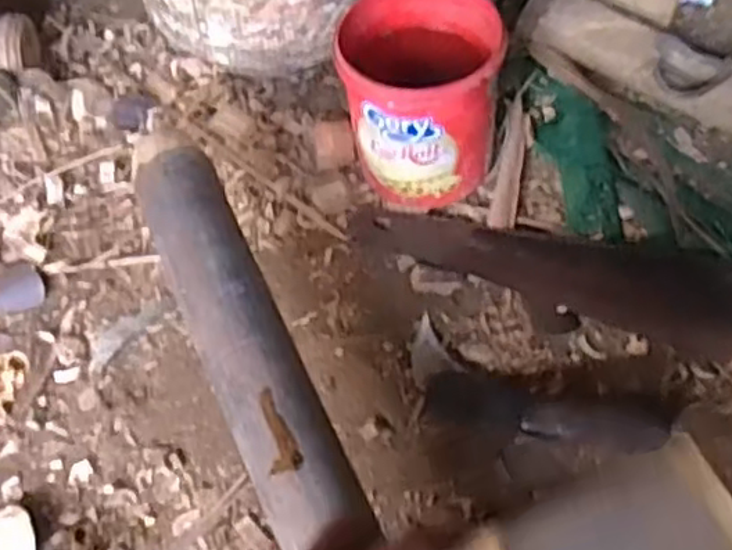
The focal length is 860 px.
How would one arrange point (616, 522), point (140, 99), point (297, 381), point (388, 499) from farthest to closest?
point (140, 99) → point (388, 499) → point (297, 381) → point (616, 522)

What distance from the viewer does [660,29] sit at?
0.876 meters

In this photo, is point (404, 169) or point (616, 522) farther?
point (404, 169)

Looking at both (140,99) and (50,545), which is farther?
(140,99)

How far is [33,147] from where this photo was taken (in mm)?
807

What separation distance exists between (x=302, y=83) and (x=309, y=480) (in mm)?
457

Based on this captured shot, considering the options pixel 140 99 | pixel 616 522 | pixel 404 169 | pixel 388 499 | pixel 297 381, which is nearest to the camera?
pixel 616 522

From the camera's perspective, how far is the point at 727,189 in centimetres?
80.7

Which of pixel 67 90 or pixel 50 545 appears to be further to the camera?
pixel 67 90

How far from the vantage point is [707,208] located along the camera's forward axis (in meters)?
0.797

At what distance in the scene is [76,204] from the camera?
797 mm

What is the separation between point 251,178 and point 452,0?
0.250 metres

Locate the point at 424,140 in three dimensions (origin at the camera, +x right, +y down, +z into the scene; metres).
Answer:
(0.050, -0.114, 0.727)

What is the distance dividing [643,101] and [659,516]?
2.099ft

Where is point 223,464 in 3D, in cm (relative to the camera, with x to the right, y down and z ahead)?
(-11.4, 15.2, 69.6)

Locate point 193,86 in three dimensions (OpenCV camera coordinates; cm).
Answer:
(-17.3, -19.0, 86.2)

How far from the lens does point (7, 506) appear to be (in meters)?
0.682

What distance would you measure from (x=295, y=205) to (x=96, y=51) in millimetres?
276

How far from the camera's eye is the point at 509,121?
83.8 cm

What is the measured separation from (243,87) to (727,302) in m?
0.506

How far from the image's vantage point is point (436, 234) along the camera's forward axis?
0.803 m

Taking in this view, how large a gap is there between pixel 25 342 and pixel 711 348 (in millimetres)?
597

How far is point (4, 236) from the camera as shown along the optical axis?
2.567 ft
